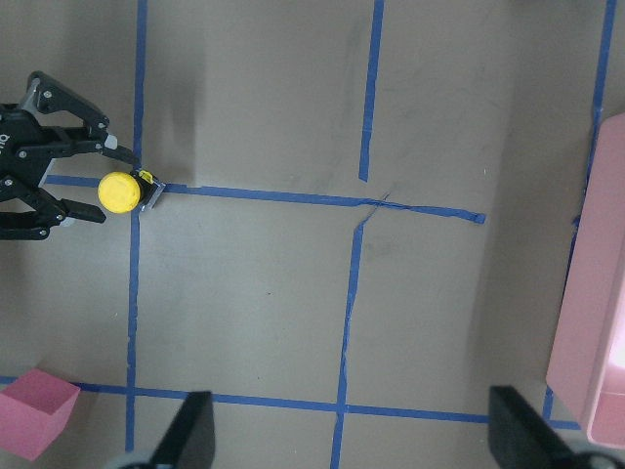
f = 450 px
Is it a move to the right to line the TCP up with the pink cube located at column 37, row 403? No.
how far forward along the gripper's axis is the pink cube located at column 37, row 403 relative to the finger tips For the fingertips to be even with the pink cube located at column 37, row 403, the arm must advance 11.5 in.
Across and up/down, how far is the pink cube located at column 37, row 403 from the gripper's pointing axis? In the gripper's own frame, pointing the fingers straight at the pink cube located at column 37, row 403 calls for a shift of 11.9 in left and 5.8 in down.
